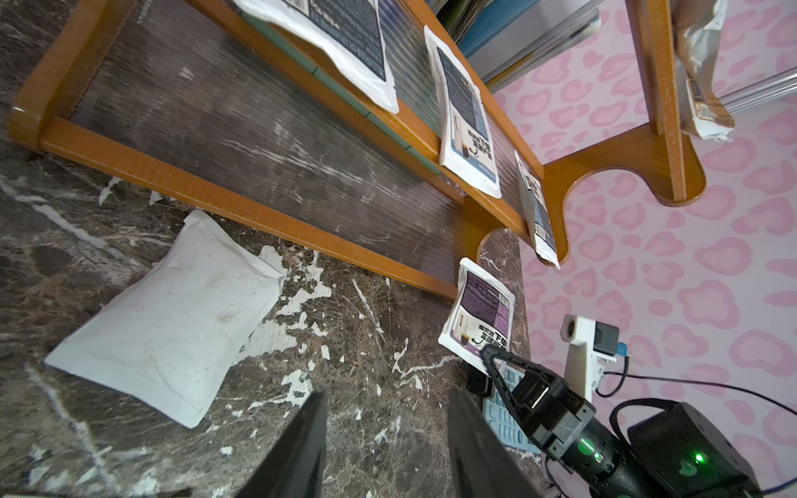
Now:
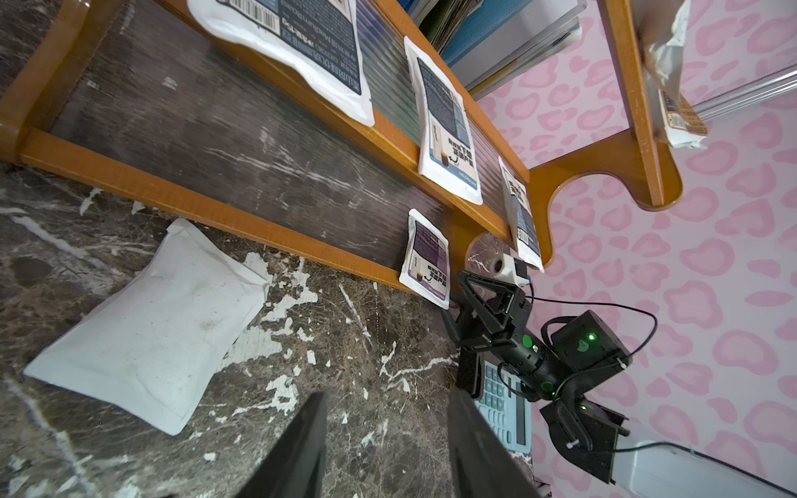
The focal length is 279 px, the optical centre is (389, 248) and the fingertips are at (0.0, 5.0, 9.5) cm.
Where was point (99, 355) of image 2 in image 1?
[118, 345]
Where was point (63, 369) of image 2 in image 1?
[83, 359]
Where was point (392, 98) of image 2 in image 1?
[412, 87]
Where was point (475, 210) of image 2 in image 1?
[493, 203]
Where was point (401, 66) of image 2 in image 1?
[419, 55]
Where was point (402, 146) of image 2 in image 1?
[424, 136]
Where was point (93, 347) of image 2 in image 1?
[112, 337]
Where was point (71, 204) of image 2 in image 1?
[90, 194]
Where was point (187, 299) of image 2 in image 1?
[204, 291]
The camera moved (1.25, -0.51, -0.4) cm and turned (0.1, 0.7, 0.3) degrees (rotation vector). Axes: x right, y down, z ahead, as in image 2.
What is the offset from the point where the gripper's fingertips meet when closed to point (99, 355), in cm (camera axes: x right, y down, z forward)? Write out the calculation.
In image 1: (118, 345)
Lens distortion: small
Corrected for the turn = (118, 345) rotated by (-0.1, -0.7, -0.3) degrees = (112, 348)
Shift in x = 112 − 99 = 13 px
Pixels from centre = 112 − 389 = -277 px
Depth = (focal length × move right − pixels from centre × move ahead) / shift = (279 × 1.25 − (-277) × (-0.4)) / 13 = (348.75 − 110.8) / 13 = 237.95 / 13 = 18.3 cm
Right of the camera ≈ -19.1 cm
Down from the camera ≈ 6.6 cm
Offset = (right, down, depth) − fingertips = (-19.1, 6.6, 18.3) − (0.0, 5.0, 9.5) = (-19.1, 1.6, 8.8) cm
Would closing now pinch that exact spot? no
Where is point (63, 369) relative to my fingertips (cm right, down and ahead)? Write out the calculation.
In image 1: (83, 359)
Lens distortion: small
Corrected for the turn = (83, 359) rotated by (-0.1, -0.7, -0.3) degrees = (76, 363)
Shift in x = 76 − 63 = 13 px
Pixels from centre = 76 − 389 = -313 px
Depth = (focal length × move right − pixels from centre × move ahead) / shift = (279 × 1.25 − (-313) × (-0.4)) / 13 = (348.75 − 125.2) / 13 = 223.55 / 13 = 17.2 cm
Right of the camera ≈ -20.1 cm
Down from the camera ≈ 7.0 cm
Offset = (right, down, depth) − fingertips = (-20.1, 7.0, 17.2) − (0.0, 5.0, 9.5) = (-20.1, 2.0, 7.7) cm
Would closing now pinch that exact spot? no
